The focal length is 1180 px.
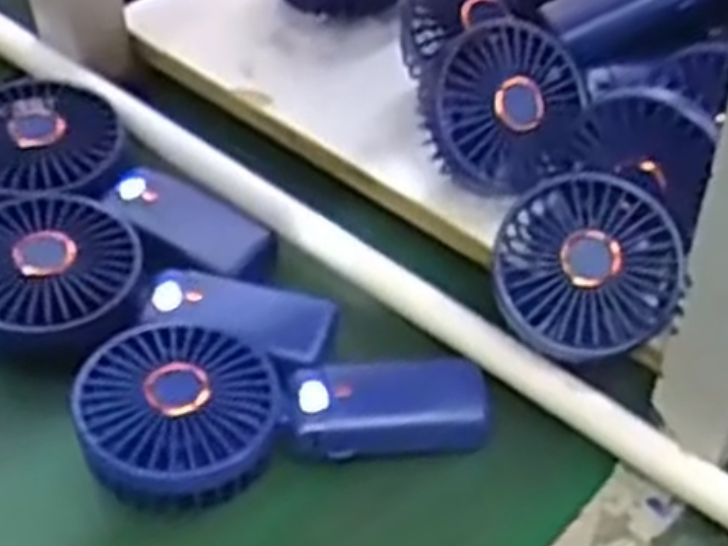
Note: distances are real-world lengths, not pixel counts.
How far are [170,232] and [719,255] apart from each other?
302 mm

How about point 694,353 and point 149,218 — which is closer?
point 694,353

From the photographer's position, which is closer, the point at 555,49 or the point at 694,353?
the point at 694,353

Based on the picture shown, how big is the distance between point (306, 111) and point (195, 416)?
215mm

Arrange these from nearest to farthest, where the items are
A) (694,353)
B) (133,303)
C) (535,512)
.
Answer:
(694,353) → (535,512) → (133,303)

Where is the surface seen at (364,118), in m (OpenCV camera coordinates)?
(0.001, -0.084, 0.658)

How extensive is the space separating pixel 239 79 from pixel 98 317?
0.618ft

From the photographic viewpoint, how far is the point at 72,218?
0.61 metres

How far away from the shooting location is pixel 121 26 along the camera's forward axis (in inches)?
27.64

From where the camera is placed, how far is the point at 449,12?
671mm

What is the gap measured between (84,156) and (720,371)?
1.172 feet

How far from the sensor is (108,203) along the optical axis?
61.7 cm

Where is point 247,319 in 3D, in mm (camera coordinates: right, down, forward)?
(-57, 23, 592)

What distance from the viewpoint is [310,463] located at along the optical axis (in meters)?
0.53

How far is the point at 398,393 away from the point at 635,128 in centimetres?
16.9

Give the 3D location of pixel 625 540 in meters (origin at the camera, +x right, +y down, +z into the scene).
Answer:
(0.116, 0.119, 0.507)

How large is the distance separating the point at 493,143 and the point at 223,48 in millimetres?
200

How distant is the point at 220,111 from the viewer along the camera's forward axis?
700 mm

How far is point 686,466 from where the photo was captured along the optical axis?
0.51 m

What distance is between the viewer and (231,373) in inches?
21.20

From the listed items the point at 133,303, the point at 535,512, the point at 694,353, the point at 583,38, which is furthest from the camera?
the point at 583,38

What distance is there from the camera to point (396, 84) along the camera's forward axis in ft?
2.22

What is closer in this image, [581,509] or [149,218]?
[581,509]
